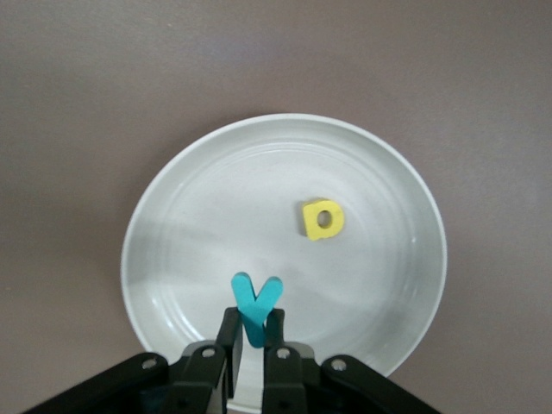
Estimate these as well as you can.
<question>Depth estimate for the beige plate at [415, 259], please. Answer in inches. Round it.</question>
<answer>9 inches</answer>
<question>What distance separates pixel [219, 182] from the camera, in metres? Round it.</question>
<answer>0.20 metres</answer>
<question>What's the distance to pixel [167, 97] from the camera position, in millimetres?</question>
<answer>196 millimetres</answer>
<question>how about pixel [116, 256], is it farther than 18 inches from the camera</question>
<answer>no</answer>
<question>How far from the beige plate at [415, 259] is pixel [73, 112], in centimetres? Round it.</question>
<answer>23 centimetres</answer>
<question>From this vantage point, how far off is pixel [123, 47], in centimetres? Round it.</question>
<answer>19 centimetres</answer>
